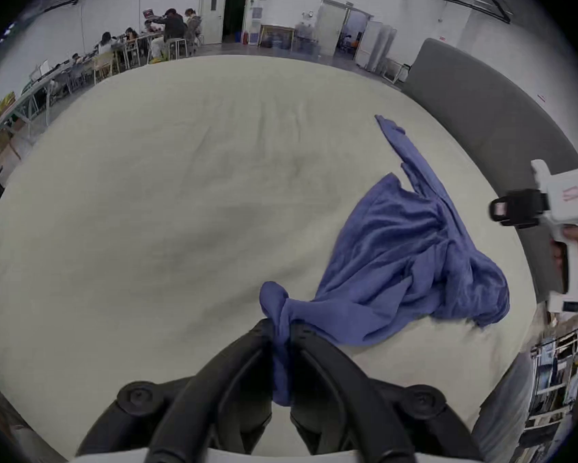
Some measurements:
Q: How much more distant from the viewpoint is the point at (175, 243) than the point at (189, 332)? Roughly is fine. Write numbers in words.
A: Forty millimetres
Q: whats closer to the camera the point at (323, 141) or the point at (166, 292)
A: The point at (166, 292)
Q: i need the depth for the point at (131, 138)
Roughly is fine. Write numbers in words.
A: Two hundred seventy-one millimetres
Q: Quick check: how far is the point at (223, 137) from the point at (175, 243)? Roughly is fine. Write numbers in words.
A: Two hundred five millimetres
